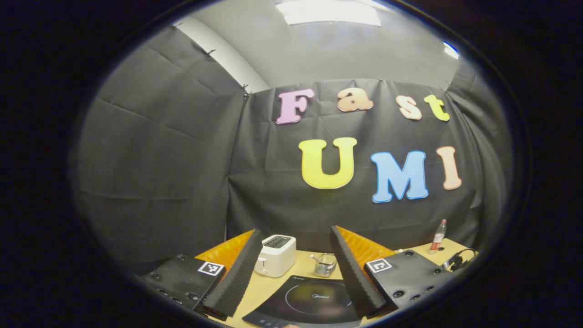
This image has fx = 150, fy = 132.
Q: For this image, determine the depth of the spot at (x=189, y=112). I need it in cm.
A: About 68.1 cm
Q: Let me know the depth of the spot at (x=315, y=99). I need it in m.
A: About 1.005 m
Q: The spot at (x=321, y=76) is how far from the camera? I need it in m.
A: About 2.188 m
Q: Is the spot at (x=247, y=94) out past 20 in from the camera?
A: Yes
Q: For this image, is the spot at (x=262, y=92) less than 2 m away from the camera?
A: Yes
